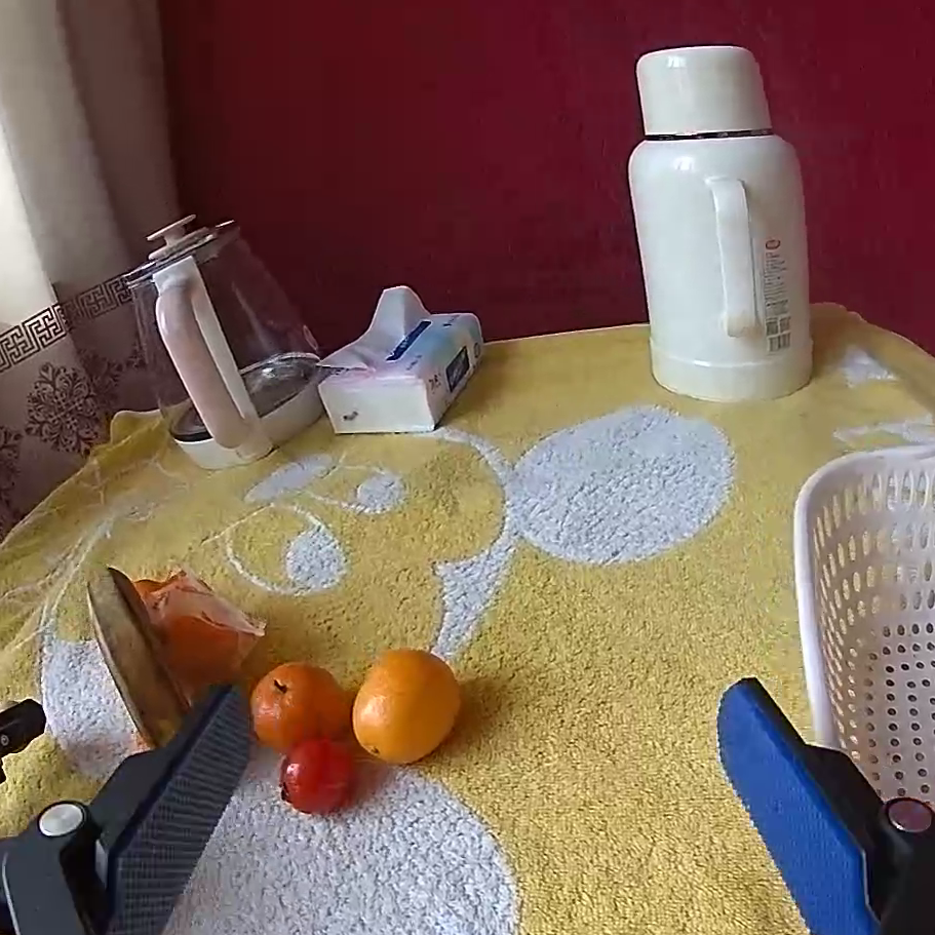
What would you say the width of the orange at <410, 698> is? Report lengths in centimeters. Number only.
3.6
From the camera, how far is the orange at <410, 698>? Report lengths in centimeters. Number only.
22.1
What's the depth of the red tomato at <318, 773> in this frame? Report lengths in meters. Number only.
0.211
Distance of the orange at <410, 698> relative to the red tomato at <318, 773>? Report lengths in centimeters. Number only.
4.4
